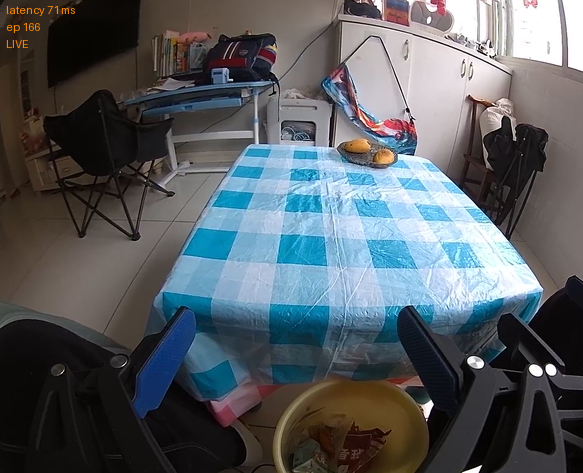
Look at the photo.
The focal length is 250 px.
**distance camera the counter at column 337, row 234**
32 cm.

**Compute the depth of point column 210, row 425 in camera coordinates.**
29 cm.

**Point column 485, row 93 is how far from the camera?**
104 cm.

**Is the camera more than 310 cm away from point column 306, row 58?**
No.

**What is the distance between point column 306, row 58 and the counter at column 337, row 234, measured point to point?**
144 cm.

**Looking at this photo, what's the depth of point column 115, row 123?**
72 cm.

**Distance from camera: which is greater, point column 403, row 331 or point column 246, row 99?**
Point column 246, row 99.

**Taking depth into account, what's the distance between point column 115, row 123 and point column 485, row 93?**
199 cm.

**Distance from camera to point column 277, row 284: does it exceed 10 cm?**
Yes.

